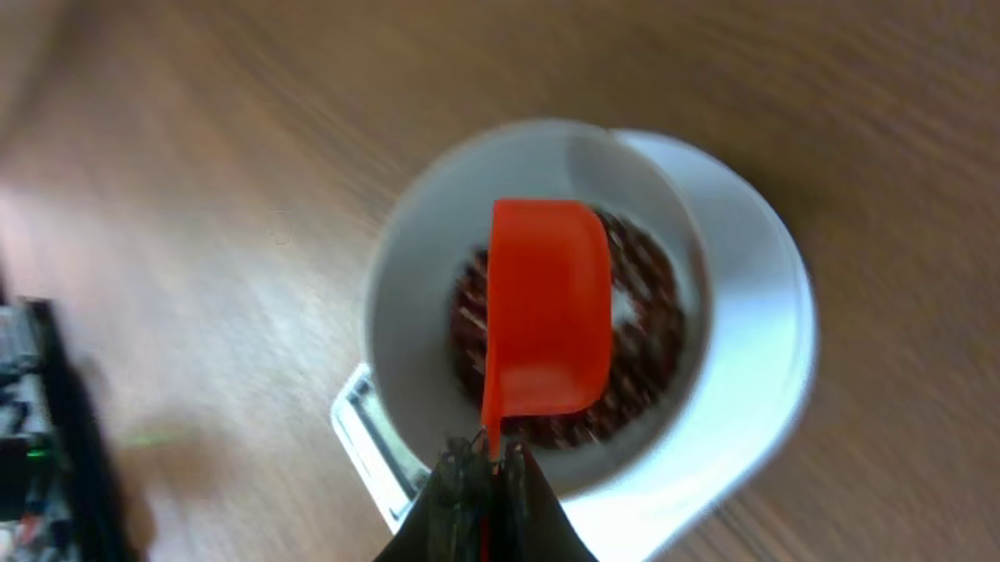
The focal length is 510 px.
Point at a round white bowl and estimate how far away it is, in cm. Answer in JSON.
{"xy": [536, 158], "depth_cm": 17.9}
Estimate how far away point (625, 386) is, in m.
0.175
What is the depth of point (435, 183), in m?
0.186
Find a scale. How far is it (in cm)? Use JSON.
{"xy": [738, 416], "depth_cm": 16.5}
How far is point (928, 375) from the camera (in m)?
0.173
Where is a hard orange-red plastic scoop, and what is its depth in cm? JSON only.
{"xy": [550, 258], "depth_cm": 11.3}
